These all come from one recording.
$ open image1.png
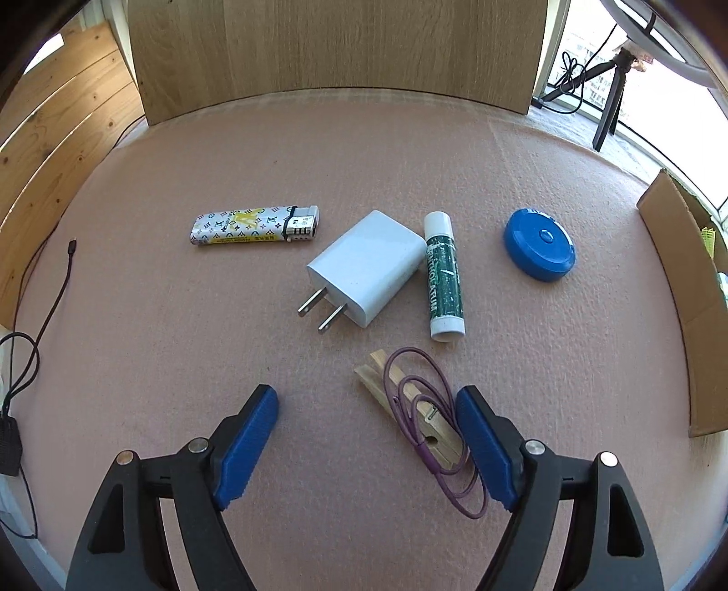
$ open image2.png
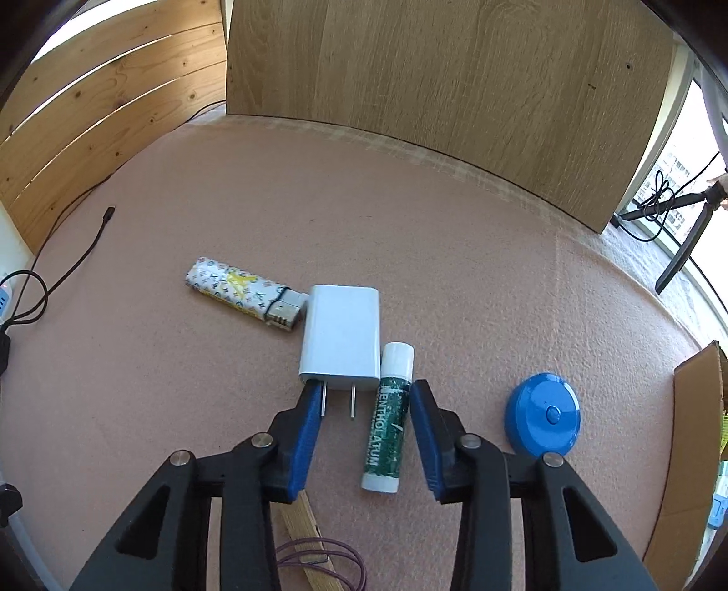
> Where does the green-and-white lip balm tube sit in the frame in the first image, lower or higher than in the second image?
Higher
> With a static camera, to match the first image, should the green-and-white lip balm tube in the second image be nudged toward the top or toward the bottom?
Toward the top
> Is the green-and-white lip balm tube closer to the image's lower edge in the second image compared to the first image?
Yes
